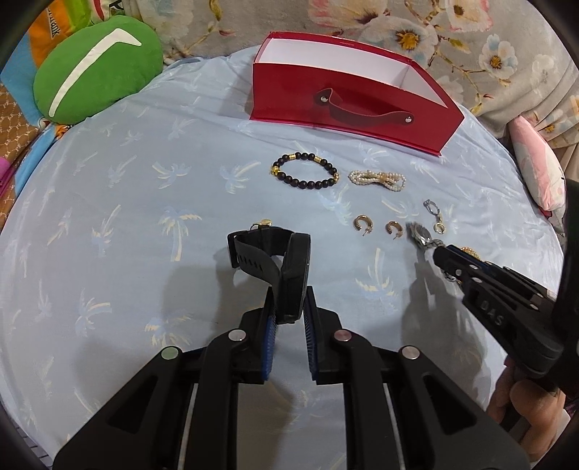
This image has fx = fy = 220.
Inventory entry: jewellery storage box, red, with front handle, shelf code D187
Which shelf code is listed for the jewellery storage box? D187
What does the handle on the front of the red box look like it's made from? It looks like a strap of dark red leather or imitation leather.
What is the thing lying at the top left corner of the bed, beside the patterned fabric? A green cushion with a white stripe
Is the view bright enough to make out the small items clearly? Yes, it's bright and fairly clear
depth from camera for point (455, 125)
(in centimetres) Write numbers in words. twenty-five centimetres
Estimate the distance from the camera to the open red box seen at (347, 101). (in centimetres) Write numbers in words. twenty-five centimetres
